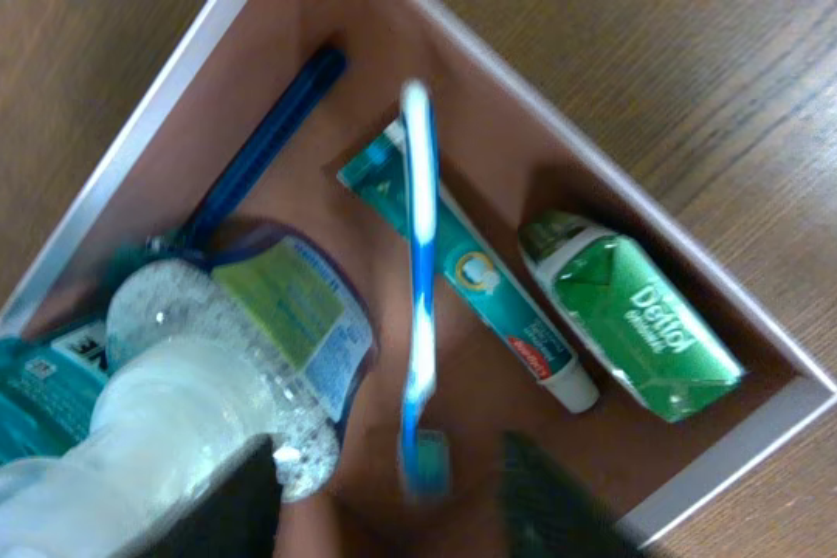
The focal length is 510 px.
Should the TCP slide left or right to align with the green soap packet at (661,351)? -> Right, no doubt.
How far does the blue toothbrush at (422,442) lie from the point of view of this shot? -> The blue toothbrush at (422,442) sits about 24.9 cm away.
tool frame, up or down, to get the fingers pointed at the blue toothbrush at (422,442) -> To aim directly at the blue toothbrush at (422,442), the end effector must shift, in its own frame, down.
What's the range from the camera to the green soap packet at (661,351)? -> 13.5 cm, roughly.
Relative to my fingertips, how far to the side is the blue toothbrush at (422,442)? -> About 1.4 cm to the right, I think.
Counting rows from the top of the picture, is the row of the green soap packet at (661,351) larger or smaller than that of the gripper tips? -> The row number is smaller for the green soap packet at (661,351).
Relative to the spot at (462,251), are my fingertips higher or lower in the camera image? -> In the camera image, the fingertips appear lower than the spot at (462,251).
